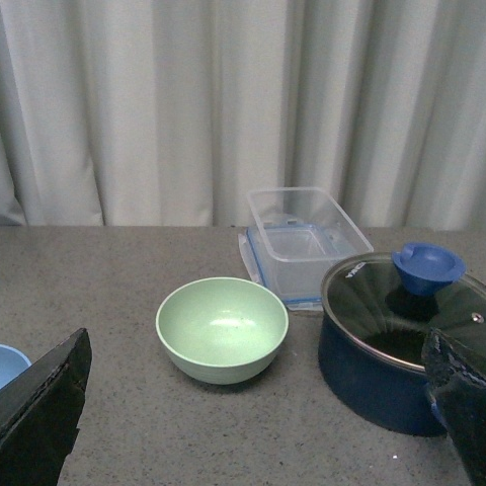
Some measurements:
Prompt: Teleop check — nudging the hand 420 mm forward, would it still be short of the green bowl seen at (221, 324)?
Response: no

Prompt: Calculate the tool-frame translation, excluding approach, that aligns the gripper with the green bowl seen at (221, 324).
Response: 3 mm left and 238 mm down

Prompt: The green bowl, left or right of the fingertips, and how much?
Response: 3 mm left

